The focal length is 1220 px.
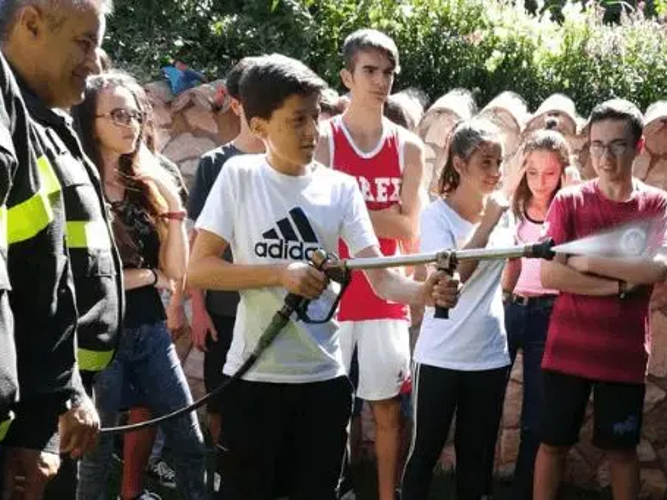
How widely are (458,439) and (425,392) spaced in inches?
10.0

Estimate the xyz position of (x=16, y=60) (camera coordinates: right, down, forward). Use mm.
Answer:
(-767, -458, 2989)

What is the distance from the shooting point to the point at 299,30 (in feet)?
25.5

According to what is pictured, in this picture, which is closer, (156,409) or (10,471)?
(10,471)

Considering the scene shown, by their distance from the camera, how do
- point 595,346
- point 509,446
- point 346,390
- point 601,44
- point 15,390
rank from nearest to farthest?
1. point 15,390
2. point 346,390
3. point 595,346
4. point 509,446
5. point 601,44

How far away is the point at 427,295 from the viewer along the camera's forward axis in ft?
12.0

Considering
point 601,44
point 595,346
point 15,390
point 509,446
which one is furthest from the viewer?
point 601,44

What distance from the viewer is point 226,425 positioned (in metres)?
3.89

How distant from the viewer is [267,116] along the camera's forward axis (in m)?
3.91

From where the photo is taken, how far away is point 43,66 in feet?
9.70

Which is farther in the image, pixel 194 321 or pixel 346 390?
pixel 194 321

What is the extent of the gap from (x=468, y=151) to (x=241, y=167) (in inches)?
52.8

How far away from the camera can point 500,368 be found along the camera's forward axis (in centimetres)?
495

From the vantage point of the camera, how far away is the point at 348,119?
209 inches

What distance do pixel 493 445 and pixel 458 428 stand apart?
167 mm

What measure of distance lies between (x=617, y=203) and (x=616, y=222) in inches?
3.2

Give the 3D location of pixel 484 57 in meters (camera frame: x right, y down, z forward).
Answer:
(0.95, -1.20, 7.64)

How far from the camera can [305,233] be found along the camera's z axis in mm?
3869

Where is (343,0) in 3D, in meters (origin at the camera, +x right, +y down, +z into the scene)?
(0.07, -1.62, 7.96)

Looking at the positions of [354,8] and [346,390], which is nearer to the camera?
[346,390]

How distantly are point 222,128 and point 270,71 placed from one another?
2.95 metres

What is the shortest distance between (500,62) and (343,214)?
390cm

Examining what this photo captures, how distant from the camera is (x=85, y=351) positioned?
127 inches
